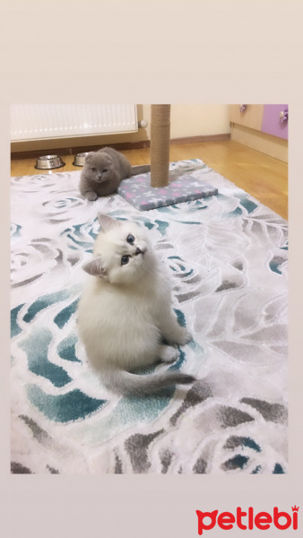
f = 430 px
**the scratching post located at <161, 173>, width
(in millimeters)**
Around 302 millimeters.

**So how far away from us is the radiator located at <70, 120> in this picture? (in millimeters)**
Around 1700 millimeters.

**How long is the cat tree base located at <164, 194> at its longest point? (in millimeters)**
Around 299 millimeters.

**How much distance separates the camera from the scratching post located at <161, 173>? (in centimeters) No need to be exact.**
Around 132 centimeters.

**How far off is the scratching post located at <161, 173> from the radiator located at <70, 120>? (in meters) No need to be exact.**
Around 0.59 meters.

